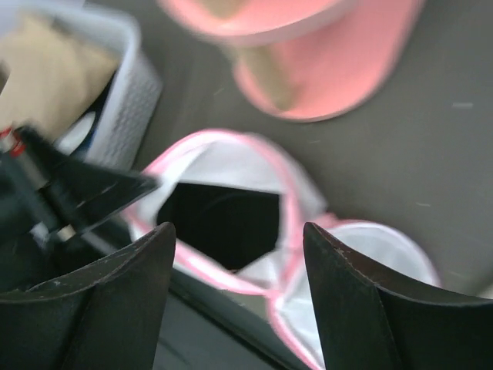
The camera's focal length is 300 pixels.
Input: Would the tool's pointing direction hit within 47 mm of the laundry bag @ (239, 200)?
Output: no
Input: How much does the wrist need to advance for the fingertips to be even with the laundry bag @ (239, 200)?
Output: 9.9 cm
